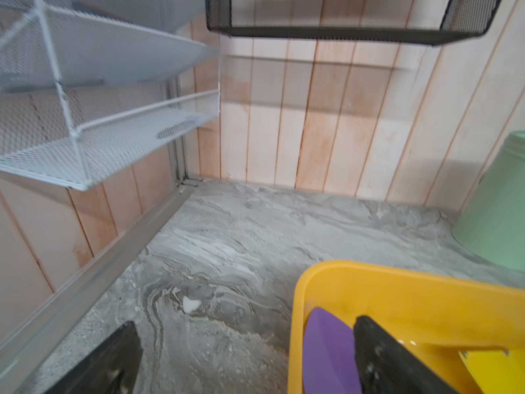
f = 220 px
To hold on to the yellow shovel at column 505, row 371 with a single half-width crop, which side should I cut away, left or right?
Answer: Left.
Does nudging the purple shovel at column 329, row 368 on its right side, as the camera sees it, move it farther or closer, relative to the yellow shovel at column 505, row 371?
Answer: Farther.
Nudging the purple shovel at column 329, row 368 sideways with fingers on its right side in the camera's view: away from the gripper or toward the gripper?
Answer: Toward the gripper.
